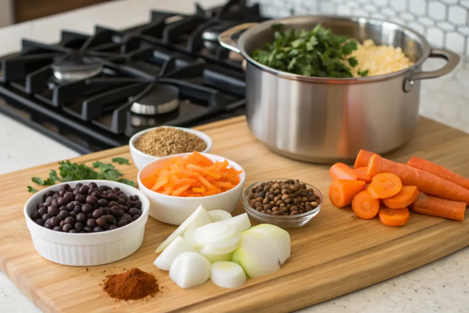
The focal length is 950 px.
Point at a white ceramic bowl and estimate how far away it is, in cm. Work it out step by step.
Position in the image: (88, 241)
Endpoints: (31, 238), (144, 230)
Size in pixels = sqrt((144 - 31)**2 + (238 - 230)**2) = 113 px
Real size ~ 10.8 cm
Distance from the camera = focal length * real size / size in pixels = 950 * 10.8 / 113 = 90.8 cm
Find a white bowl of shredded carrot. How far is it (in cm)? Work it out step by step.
Position in the image: (190, 184)
Endpoints: (140, 190), (245, 179)
Size in pixels = sqrt((245 - 140)**2 + (190 - 179)**2) = 106 px
Real size ~ 10.9 cm
Distance from the camera = focal length * real size / size in pixels = 950 * 10.9 / 106 = 97.7 cm
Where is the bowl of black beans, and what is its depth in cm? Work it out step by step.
Position in the image: (86, 221)
Endpoints: (27, 225), (148, 217)
Size in pixels = sqrt((148 - 27)**2 + (225 - 217)**2) = 121 px
Real size ~ 11.6 cm
Distance from the camera = focal length * real size / size in pixels = 950 * 11.6 / 121 = 91.1 cm
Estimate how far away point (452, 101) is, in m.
1.266
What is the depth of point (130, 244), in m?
0.923
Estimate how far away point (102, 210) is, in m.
0.917
